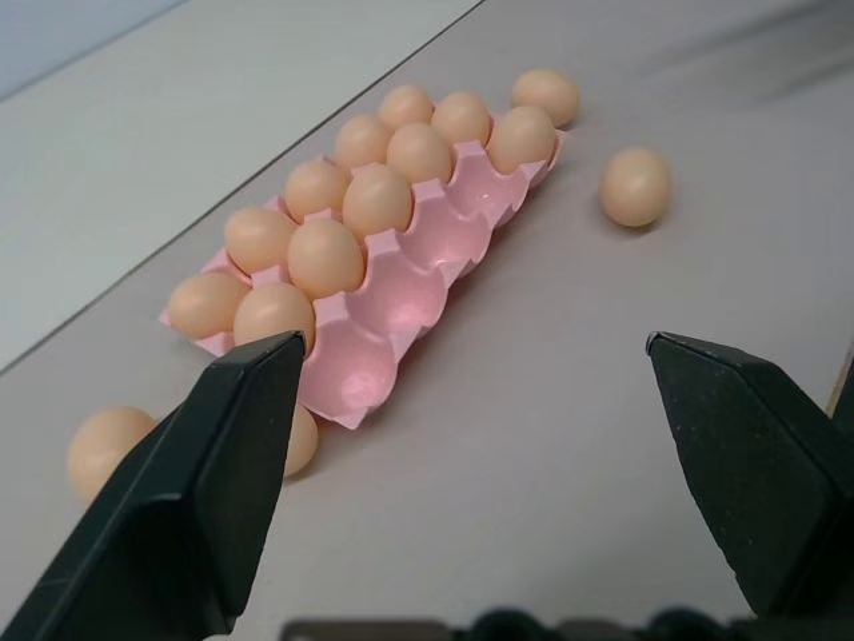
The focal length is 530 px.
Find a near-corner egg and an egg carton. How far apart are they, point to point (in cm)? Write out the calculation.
Near-corner egg: pixel (378, 199), depth: about 27.5 cm
Egg carton: pixel (368, 326), depth: about 25.4 cm
Difference in the image plane: about 6.6 cm
Depth difference = 27.5 - 25.4 = 2.1 cm
Total distance = sqrt(difference in the image plane^2 + depth difference^2) = sqrt(6.6^2 + 2.1^2) = 6.9 cm
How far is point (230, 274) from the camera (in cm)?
27.8
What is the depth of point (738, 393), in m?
0.075
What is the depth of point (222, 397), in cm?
6.9
